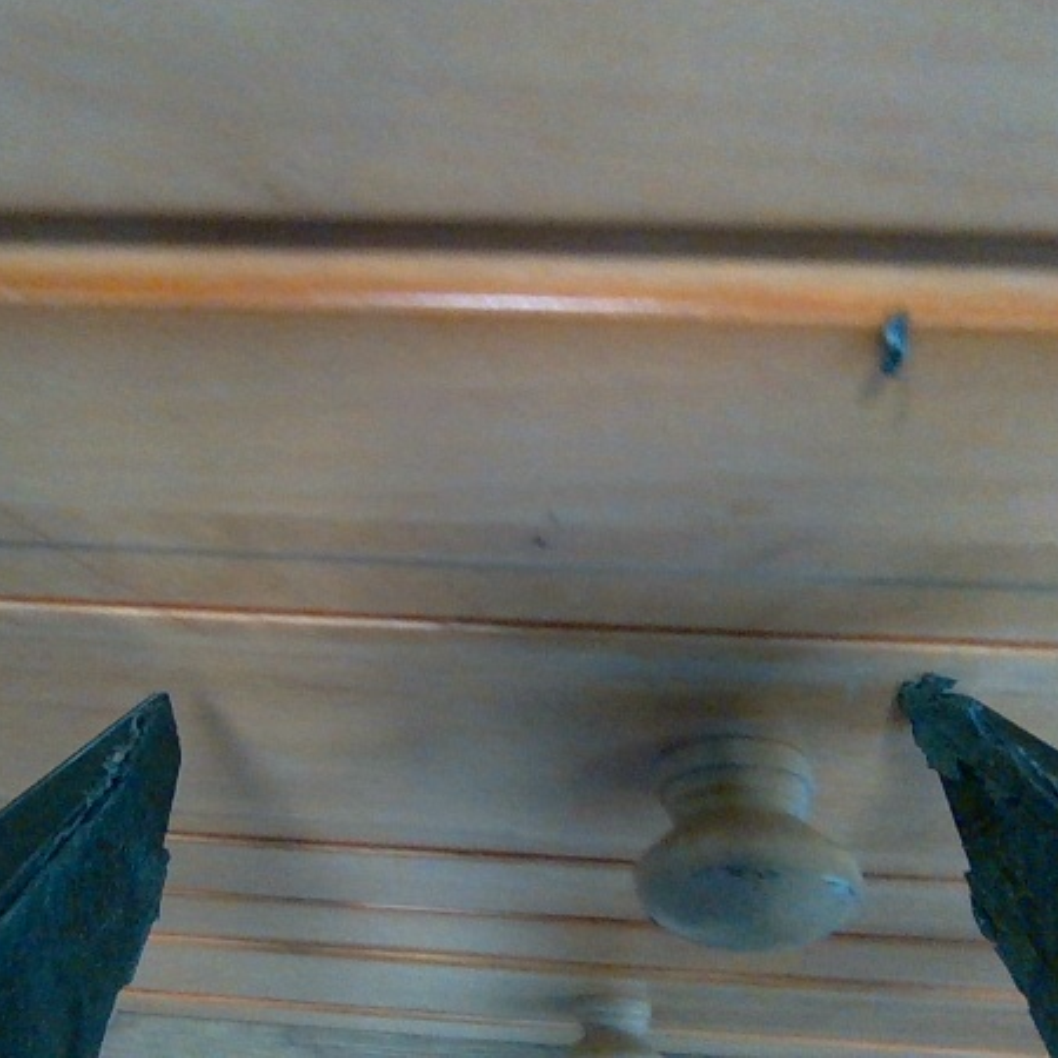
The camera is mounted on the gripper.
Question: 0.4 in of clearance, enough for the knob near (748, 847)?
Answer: no

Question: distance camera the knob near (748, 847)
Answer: around 9.9 cm

